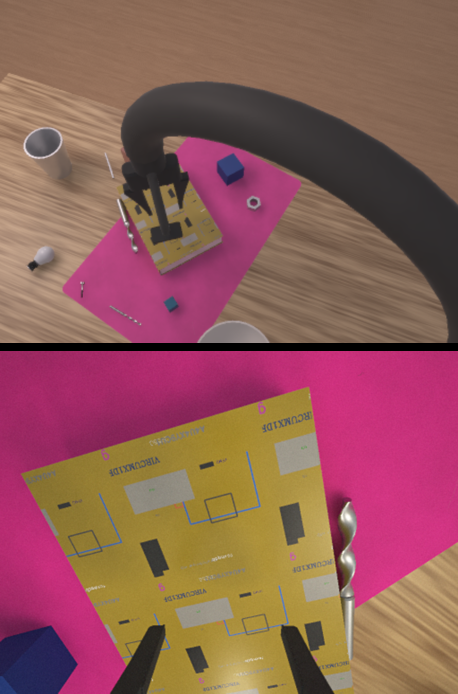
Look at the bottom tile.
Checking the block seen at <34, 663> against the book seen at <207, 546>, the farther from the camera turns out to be the block.
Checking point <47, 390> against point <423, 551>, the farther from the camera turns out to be point <423, 551>.
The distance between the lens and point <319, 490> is 11.1 centimeters.
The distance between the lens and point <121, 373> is 12.6 centimeters.
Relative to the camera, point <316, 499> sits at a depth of 11.2 centimeters.
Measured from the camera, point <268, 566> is 12.4 centimeters away.
